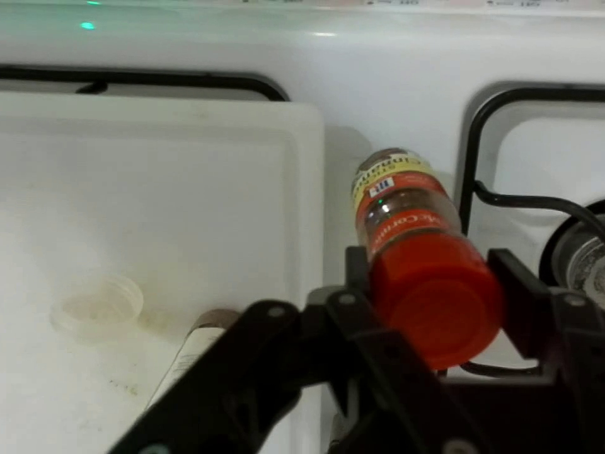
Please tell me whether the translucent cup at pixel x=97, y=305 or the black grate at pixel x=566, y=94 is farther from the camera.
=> translucent cup
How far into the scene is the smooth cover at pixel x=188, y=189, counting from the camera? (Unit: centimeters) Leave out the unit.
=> 26.0
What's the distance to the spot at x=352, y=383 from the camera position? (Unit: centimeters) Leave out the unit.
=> 10.3
